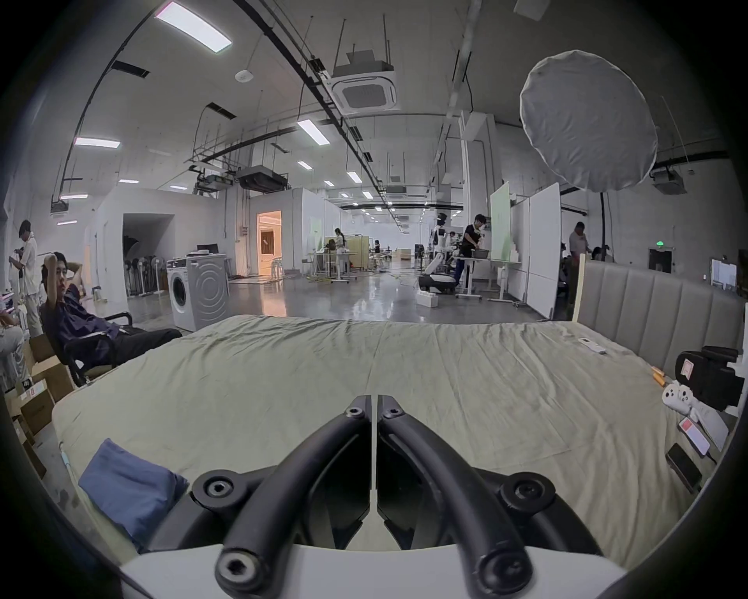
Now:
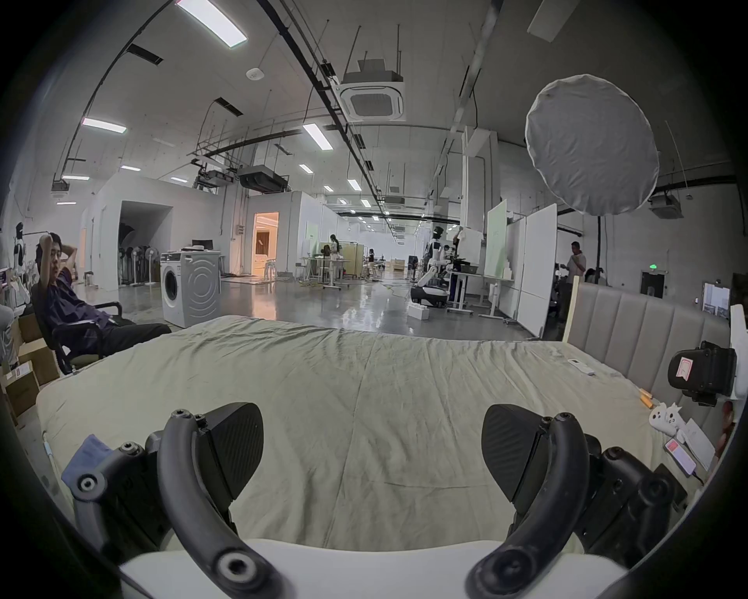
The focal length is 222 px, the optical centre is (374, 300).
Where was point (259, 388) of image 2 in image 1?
[269, 382]
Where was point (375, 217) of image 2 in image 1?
[378, 208]
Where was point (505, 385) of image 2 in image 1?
[516, 367]
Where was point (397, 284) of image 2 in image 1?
[404, 273]
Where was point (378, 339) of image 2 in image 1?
[387, 328]
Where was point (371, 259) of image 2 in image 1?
[377, 250]
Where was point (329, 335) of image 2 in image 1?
[338, 327]
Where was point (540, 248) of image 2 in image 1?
[545, 228]
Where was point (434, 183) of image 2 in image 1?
[435, 170]
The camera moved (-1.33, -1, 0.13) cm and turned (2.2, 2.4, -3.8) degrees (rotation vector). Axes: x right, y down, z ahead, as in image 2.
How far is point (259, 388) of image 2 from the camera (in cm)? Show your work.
In image 1: (269, 382)
Lens distortion: too large to triangulate
Estimated depth: about 49.5 cm
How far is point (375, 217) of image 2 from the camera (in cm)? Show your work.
In image 1: (378, 208)
Lens distortion: small
Without the rotation = (378, 208) rotated by (-2.2, -2.4, 3.8) degrees = (374, 218)
Parallax in x = 374 - 375 = -1 px, too small to triangulate
Estimated depth: about 738.5 cm
